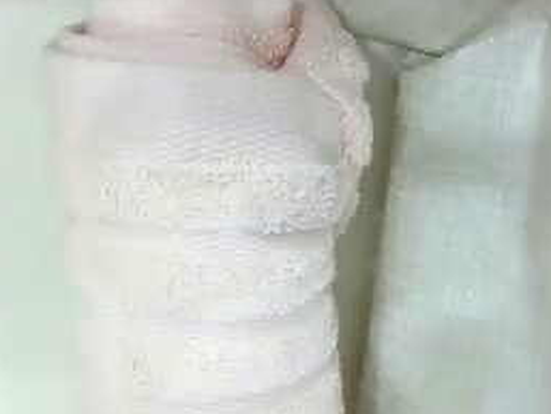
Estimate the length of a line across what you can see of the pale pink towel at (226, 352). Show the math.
Real size ≈ 6.0 cm
Edges: (81, 363), (338, 344)
Apparent size = √((338 − 81)² + (363 − 344)²) = 258 px
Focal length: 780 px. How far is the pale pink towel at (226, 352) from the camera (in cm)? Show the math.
Distance from the camera = focal length × real size / apparent size = 780 × 6.0 / 258 = 18.1 cm
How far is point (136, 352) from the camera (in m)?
0.17
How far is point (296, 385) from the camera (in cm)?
17.3
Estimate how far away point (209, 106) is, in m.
0.15
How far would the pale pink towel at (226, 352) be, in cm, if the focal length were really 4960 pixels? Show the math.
Distance from the camera = focal length × real size / apparent size = 4960 × 6.0 / 258 = 115.3 cm
